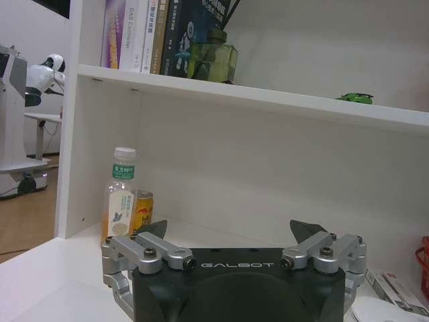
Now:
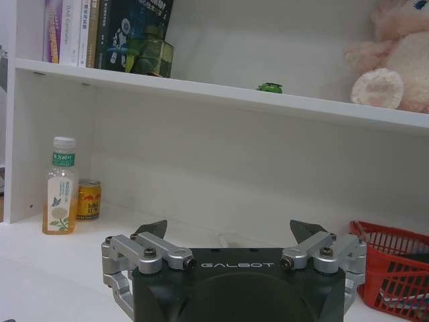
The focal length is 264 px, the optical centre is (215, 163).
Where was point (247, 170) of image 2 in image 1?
[306, 181]
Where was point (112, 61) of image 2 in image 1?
[178, 67]
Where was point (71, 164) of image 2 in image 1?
[131, 176]
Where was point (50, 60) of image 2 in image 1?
[109, 66]
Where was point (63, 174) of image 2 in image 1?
[123, 187]
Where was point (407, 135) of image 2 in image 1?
out of view
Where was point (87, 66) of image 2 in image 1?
[151, 72]
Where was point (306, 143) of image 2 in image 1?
[372, 153]
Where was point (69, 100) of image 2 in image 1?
[119, 107]
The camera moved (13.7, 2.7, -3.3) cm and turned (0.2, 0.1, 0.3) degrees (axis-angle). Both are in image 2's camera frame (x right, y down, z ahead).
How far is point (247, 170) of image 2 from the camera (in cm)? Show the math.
Same point in image 1: (306, 181)
Lens distortion: small
With the camera's turn undone = (306, 181) rotated by (-0.2, -0.1, -0.3) degrees = (306, 181)
Parallax in x = 306 - 247 = 59 px
Pixels from centre = 306 - 215 = 91 px
Depth = (focal length * move right - pixels from centre * move ahead) / parallax = (264 * 13.7 - 91 * (-3.3)) / 59 = (3616.8 - (-300.3)) / 59 = 3917.1 / 59 = 66.4 cm
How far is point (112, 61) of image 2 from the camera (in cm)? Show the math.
Same point in image 1: (178, 67)
Lens distortion: small
With the camera's turn undone = (178, 67) rotated by (-0.2, -0.1, -0.3) degrees = (177, 68)
Parallax in x = 177 - 112 = 65 px
Pixels from centre = 177 - 215 = -38 px
Depth = (focal length * move right - pixels from centre * move ahead) / parallax = (264 * 13.7 - (-38) * (-3.3)) / 65 = (3616.8 - 125.4) / 65 = 3491.4 / 65 = 53.7 cm
